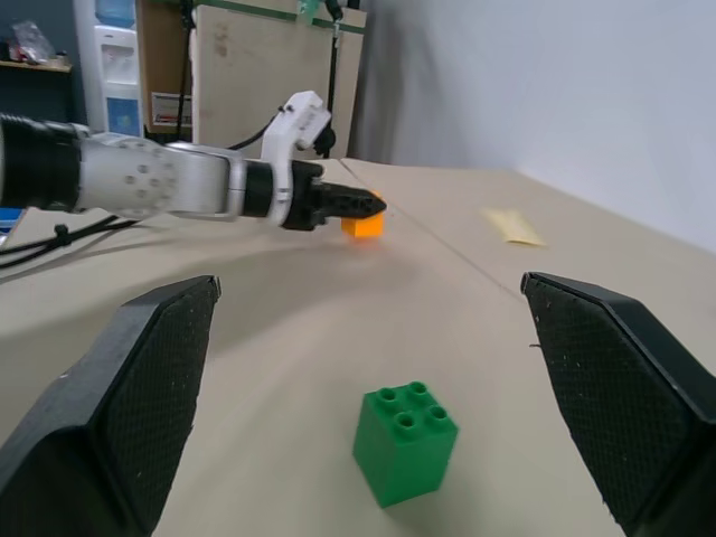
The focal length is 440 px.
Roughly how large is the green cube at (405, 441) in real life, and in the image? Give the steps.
True size ≈ 5.1 cm
Edge pixels: (386, 387), (424, 494)
Apparent size = √((424 - 386)² + (494 - 387)²) = 114 px
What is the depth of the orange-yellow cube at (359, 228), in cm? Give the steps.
True size ≈ 4.1 cm
Edge pixels: (343, 231), (383, 224)
Apparent size = √((383 - 343)² + (231 - 224)²) = 41 px
Depth = focal length × true size / apparent size = 440 × 4.1 / 41 = 44.0 cm
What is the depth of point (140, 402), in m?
0.064
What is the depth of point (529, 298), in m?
0.100
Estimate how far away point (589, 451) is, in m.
0.078
